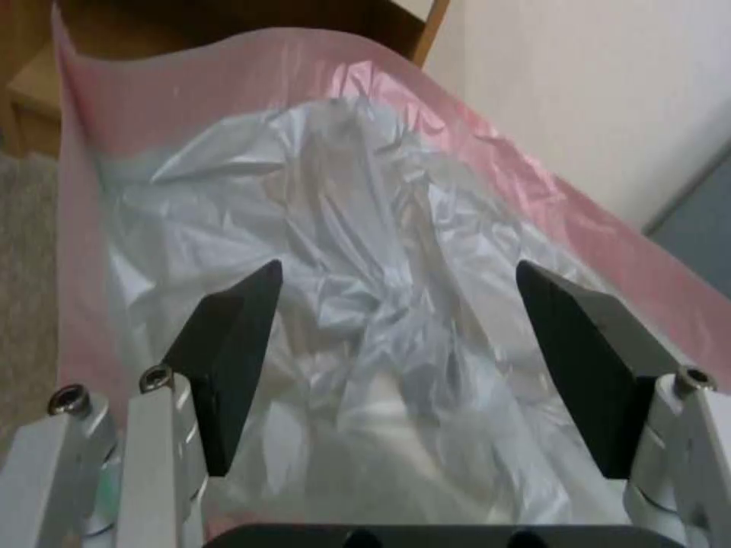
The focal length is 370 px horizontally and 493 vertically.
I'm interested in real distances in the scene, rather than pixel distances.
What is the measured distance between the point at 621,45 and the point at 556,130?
0.159 metres

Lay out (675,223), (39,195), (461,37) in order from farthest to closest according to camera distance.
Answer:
(675,223) → (461,37) → (39,195)

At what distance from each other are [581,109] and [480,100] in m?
0.224

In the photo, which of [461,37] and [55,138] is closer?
[55,138]

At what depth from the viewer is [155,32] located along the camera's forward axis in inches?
20.95

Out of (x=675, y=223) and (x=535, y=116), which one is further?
(x=675, y=223)

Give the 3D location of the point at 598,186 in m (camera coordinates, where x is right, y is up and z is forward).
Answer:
(0.572, 0.162, 0.909)

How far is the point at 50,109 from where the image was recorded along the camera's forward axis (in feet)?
1.305

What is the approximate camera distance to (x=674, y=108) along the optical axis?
79.6 cm

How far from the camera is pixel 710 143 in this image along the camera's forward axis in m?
0.850

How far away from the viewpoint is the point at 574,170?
2.885 ft

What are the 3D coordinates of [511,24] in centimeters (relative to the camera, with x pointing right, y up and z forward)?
(27.0, 34.8, 68.7)

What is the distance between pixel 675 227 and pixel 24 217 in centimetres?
126.7

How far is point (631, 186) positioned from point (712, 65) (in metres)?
0.231

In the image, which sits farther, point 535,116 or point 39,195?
point 535,116

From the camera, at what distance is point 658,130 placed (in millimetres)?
826

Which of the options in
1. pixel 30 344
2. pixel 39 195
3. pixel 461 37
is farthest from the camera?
pixel 461 37

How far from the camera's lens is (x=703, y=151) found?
0.863m

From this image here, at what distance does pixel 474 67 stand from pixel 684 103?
0.474 m

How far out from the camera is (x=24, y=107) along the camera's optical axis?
39.3 centimetres

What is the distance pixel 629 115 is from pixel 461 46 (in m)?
0.407

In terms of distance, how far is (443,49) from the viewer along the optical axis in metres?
0.708

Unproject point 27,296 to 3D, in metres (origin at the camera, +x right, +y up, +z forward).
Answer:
(-0.323, -0.016, 0.350)
